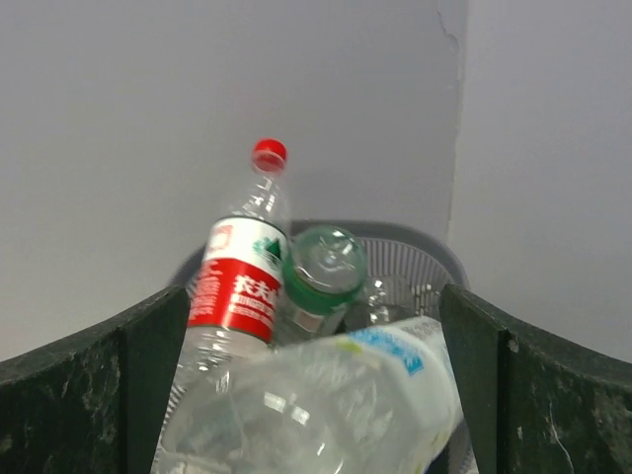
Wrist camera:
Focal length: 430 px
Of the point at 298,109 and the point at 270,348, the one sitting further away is the point at 298,109.
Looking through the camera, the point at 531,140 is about 17 in away.
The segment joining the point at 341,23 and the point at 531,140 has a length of 9 in.
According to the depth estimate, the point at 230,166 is 18 in from the camera.
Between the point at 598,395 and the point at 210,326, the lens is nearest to the point at 598,395.
